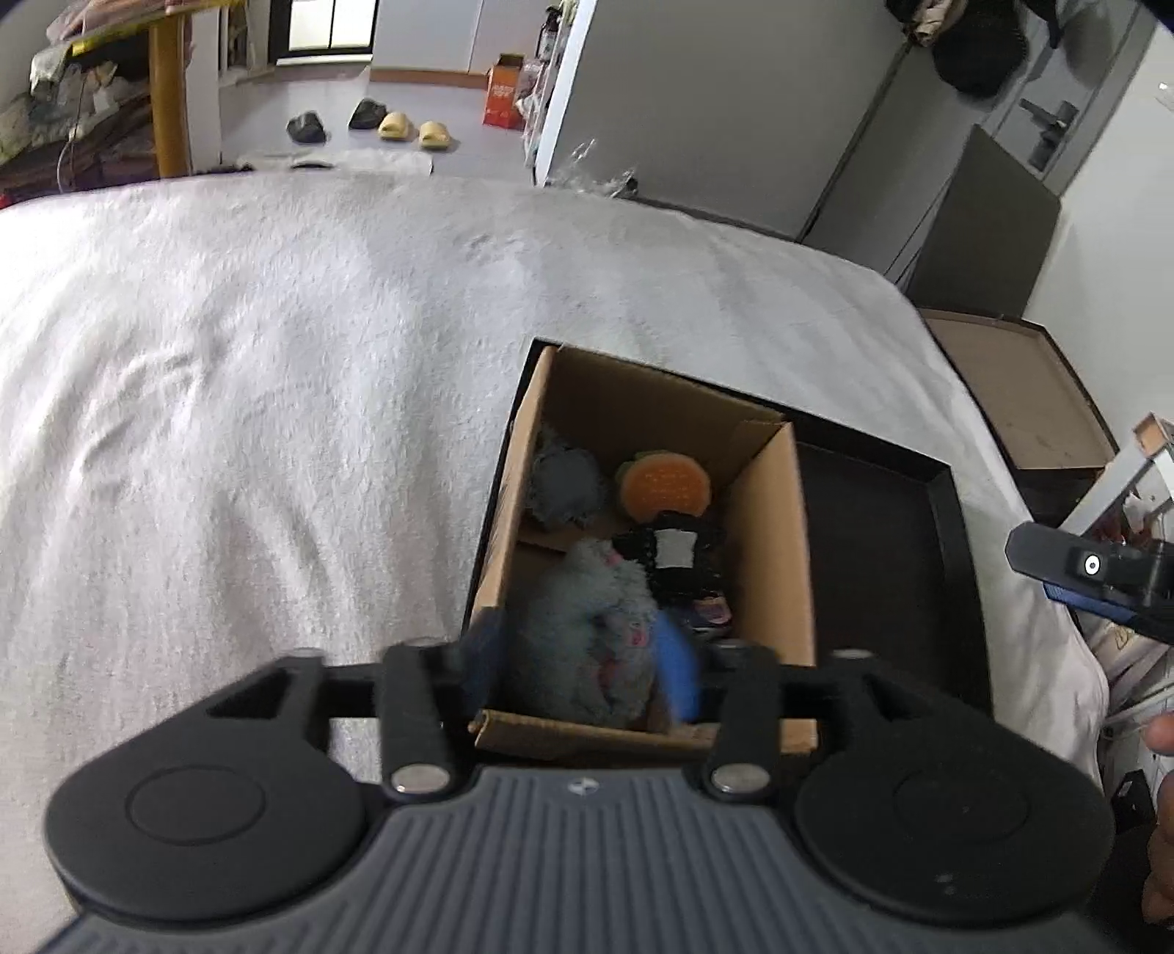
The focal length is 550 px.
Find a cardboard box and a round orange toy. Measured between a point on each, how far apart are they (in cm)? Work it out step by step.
Cardboard box: at (503, 78), depth ~ 152.1 cm
Round orange toy: at (658, 481), depth ~ 30.9 cm
Difference in the image plane ~ 148.2 cm
Depth difference = 152.1 - 30.9 = 121.2 cm
Distance = sqrt(difference in the image plane**2 + depth difference**2) = sqrt(148.2**2 + 121.2**2) = 191.4 cm
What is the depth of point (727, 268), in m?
0.578
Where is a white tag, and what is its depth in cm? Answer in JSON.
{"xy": [674, 544], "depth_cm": 27.8}
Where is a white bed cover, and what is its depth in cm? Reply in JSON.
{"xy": [258, 382], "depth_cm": 33.9}
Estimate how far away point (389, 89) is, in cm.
177.1
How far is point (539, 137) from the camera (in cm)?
143.4
